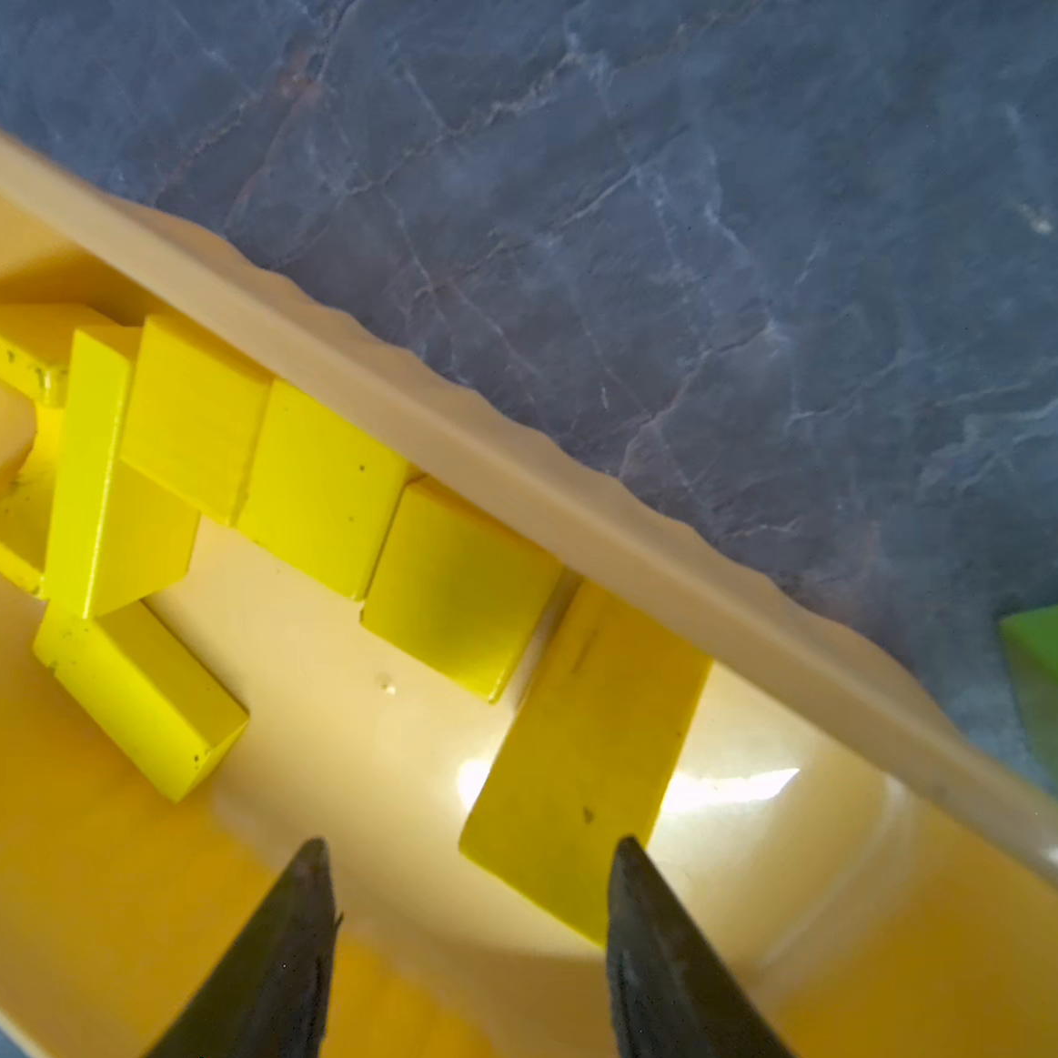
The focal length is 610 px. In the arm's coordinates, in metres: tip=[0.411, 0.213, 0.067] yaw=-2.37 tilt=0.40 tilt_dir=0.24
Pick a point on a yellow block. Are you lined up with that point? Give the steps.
Yellow block: at (583, 767)
Going straight down, the gripper lands at: (496, 816)
Offset right in the image ≈ 0.014 m
Offset up in the image ≈ 0.007 m
Image right, in the arm's axes = (cos(yaw), sin(yaw)) = (cos(-2.37), sin(-2.37)) = (-0.717, -0.697)
Image up, in the arm's axes = (-sin(yaw), cos(yaw)) = (0.697, -0.717)
Move = offset right × image right + offset up × image up = 0.014 × (-0.717, -0.697) + 0.007 × (0.697, -0.717) = (-0.005, -0.015) m
New position = tip + move = (0.411, 0.213) + (-0.005, -0.015) = (0.406, 0.198) m
Length of the move = √((-0.005)² + (-0.015)²) = 0.016 m
Lined up (within 0.02 m)? 0.016 < 0.02, so yes
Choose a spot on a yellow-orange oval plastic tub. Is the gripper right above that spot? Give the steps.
Yellow-orange oval plastic tub: at (947, 938)
Going straight down, the gripper lands at: (496, 816)
Offset right in the image ≈ 0.078 m
Offset up in the image ≈ -0.022 m
Image right, in the arm's axes = (cos(yaw), sin(yaw)) = (cos(-2.37), sin(-2.37)) = (-0.717, -0.697)
Image up, in the arm's axes = (-sin(yaw), cos(yaw)) = (0.697, -0.717)
Move = offset right × image right + offset up × image up = 0.078 × (-0.717, -0.697) + (-0.022) × (0.697, -0.717) = (-0.071, -0.039) m
New position = tip + move = (0.411, 0.213) + (-0.071, -0.039) = (0.340, 0.174) m
Length of the move = √((-0.071)² + (-0.039)²) = 0.081 m
Lined up (within 0.02 m)? 0.081 ≥ 0.02, so no
